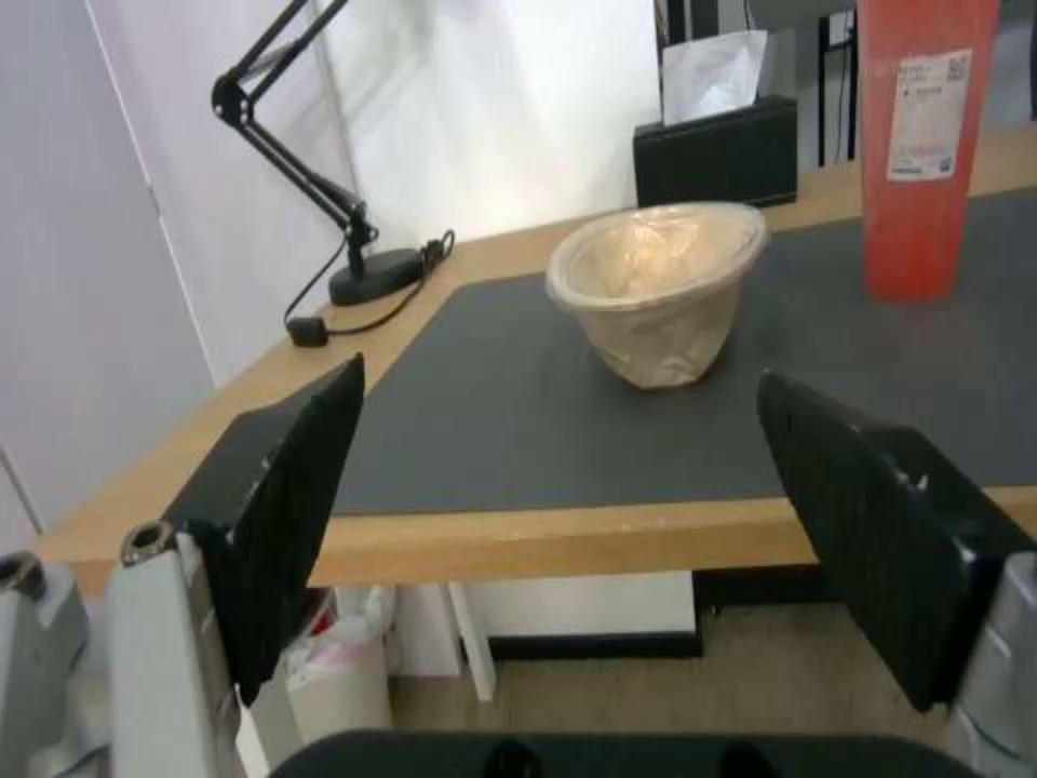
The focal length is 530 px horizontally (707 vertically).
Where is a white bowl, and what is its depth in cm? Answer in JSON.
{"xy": [682, 306], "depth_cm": 29.9}
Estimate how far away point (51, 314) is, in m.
0.777
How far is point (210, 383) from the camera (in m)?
1.081
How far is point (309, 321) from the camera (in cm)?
62.7
